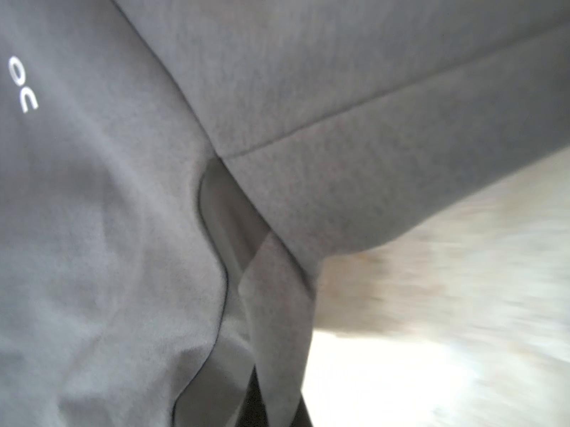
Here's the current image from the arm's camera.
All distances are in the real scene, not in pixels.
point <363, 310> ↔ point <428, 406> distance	47 mm
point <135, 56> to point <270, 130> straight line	55 mm
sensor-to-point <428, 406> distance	104 mm
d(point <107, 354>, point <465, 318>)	169 mm
